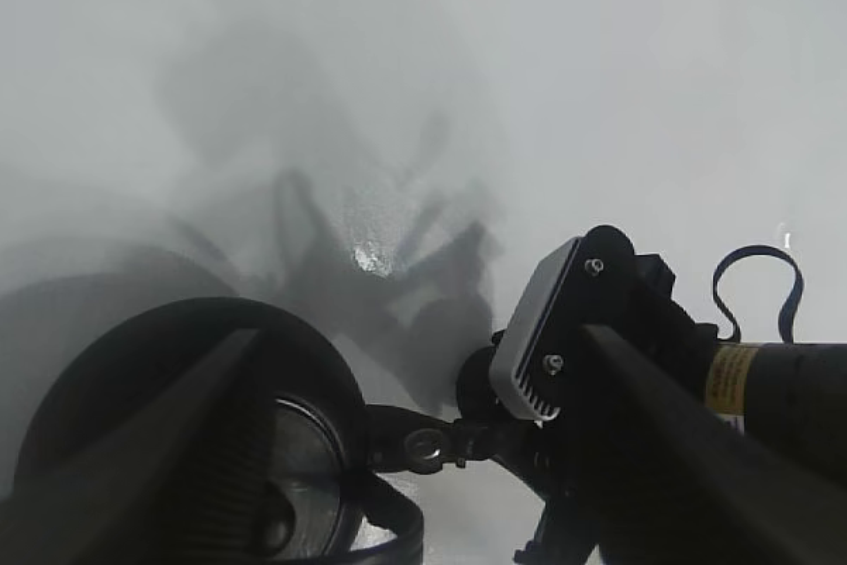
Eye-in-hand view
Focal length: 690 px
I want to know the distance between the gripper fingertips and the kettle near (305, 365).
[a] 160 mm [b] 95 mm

a

